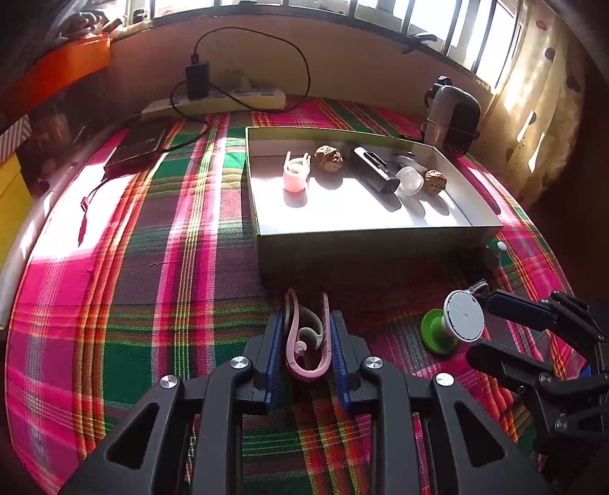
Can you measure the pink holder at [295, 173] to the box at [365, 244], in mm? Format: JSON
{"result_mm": 88}
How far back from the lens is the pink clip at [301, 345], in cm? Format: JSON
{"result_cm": 11.4}
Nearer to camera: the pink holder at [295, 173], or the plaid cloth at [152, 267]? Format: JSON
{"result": "plaid cloth"}
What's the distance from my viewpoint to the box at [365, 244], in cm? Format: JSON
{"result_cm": 14.2}
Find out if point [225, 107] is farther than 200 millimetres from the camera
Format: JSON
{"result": true}
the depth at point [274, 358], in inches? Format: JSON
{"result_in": 3.3}
